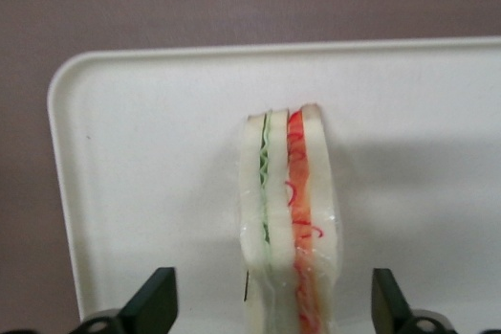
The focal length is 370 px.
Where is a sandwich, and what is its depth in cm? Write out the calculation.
Location: (288, 230)
Endpoints: (241, 246), (339, 241)
Size in the image = √((339 - 241)² + (246 - 241)²) = 98 px
Actual size ≈ 4.6 cm
Distance = focal length · actual size / size in the image = 370 · 4.6 / 98 = 17.4 cm
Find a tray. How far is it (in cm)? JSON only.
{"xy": [474, 164], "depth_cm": 24.6}
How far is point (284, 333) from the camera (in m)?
0.16
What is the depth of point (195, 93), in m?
0.24
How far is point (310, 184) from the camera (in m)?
0.18
